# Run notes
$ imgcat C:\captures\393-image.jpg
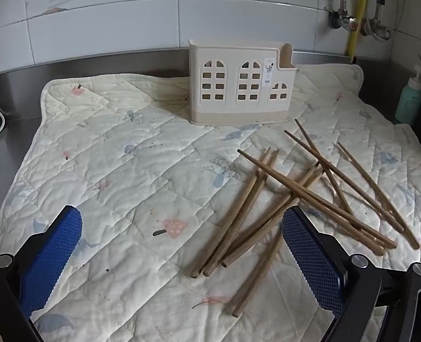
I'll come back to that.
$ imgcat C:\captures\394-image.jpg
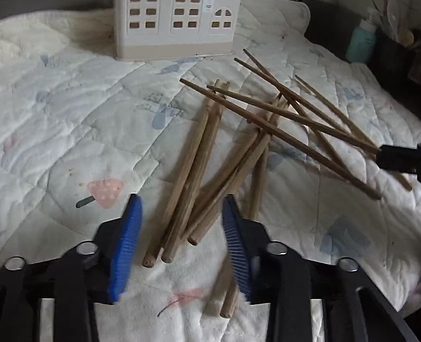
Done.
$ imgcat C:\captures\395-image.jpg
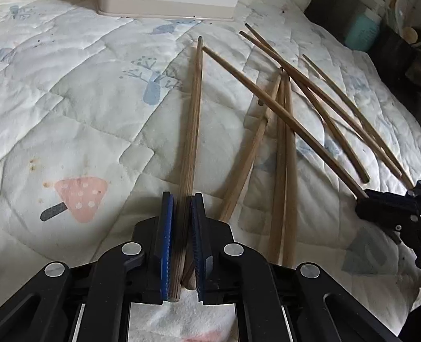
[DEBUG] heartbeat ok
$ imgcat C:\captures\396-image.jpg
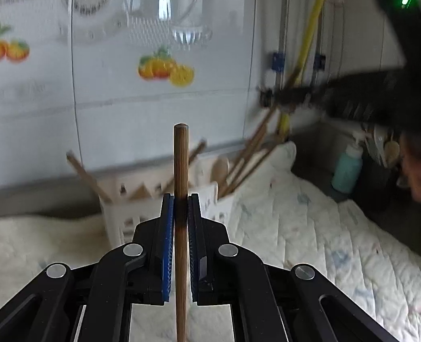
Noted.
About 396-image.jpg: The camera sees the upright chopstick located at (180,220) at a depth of 5 in.
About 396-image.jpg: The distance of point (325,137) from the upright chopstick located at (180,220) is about 27 in.
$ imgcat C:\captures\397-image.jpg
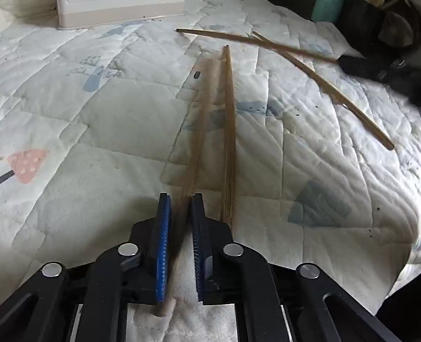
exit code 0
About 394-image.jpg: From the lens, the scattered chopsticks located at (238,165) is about 8 in away.
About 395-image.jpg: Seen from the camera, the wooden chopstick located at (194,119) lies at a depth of 6 in.
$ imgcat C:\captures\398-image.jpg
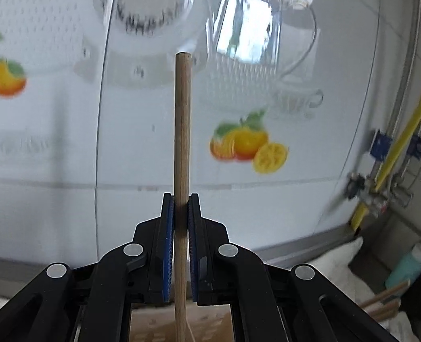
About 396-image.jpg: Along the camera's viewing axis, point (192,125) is 18 in out.
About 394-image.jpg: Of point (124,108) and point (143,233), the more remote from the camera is point (124,108).
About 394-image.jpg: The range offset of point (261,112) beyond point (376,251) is 4 in.
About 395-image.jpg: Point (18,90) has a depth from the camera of 5 in.
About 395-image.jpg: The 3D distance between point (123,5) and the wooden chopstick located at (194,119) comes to 7 in.
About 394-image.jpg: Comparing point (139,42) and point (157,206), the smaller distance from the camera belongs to point (157,206).
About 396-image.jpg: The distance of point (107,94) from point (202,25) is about 8 in.
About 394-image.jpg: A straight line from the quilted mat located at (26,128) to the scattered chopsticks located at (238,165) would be 8 in long.
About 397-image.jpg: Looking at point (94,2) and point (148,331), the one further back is point (94,2).
